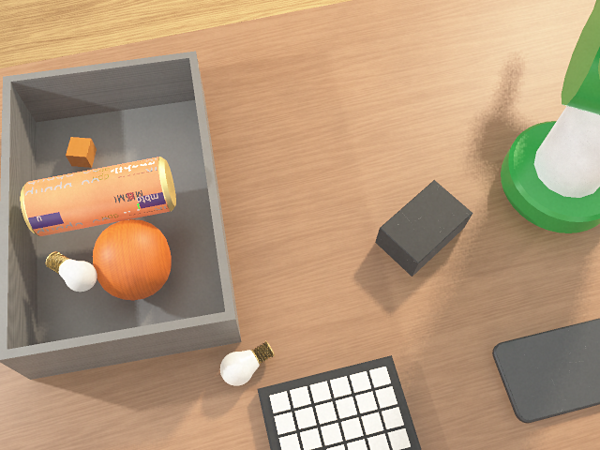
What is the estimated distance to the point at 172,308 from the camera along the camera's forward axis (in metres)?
0.619

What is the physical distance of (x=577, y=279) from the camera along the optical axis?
643mm

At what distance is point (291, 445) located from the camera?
55.2 centimetres

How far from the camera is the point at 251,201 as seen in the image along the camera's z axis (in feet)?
2.219

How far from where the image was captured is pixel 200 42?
2.527 feet

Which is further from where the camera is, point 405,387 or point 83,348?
point 405,387

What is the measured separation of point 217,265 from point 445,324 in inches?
9.30

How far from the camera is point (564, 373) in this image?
593 millimetres

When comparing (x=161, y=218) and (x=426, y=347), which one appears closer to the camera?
(x=426, y=347)

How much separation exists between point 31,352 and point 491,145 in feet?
1.701

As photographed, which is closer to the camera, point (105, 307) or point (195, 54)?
point (105, 307)

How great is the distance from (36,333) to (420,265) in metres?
0.380

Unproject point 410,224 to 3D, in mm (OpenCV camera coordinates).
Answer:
(110, 0, 626)

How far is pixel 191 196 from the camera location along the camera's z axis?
0.674 m

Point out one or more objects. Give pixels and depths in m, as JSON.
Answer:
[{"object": "box", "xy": [423, 227], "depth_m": 0.625}]

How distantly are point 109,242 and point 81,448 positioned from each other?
187 mm

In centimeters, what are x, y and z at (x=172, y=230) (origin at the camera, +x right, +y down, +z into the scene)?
(-13.4, 0.5, 65.6)

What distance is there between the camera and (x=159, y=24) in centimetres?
168.0
